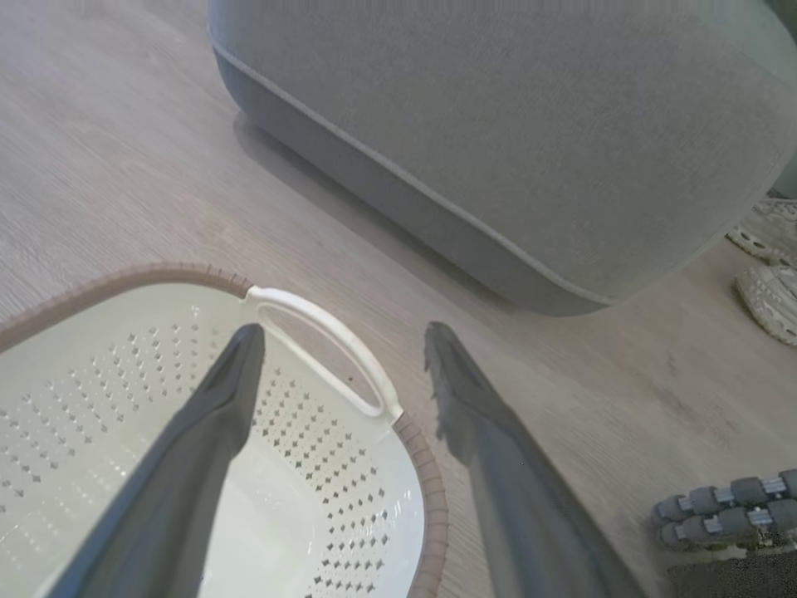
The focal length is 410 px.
- Which of the white handle or the white shoe at x=792, y=293 is the shorter distance from the camera?
- The white handle is the nearer one.
- what's the real distance the white shoe at x=792, y=293 to the white handle at x=279, y=300
- Just about 967 mm.
- Before I go further, how long is the white handle?
- Around 112 mm long.
